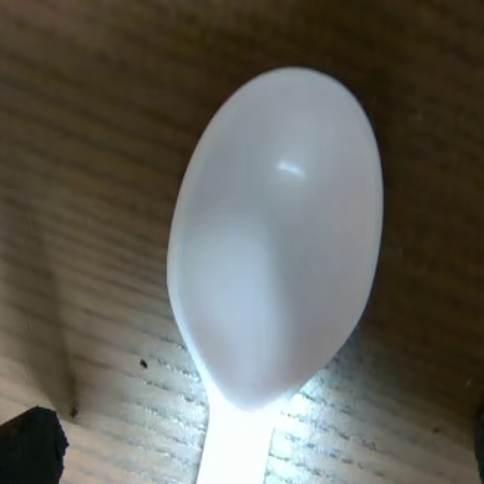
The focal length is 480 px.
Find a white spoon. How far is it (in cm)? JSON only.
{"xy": [276, 230], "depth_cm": 7.3}
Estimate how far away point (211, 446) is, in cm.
9.9
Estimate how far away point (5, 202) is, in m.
0.085
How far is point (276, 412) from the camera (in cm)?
9.7
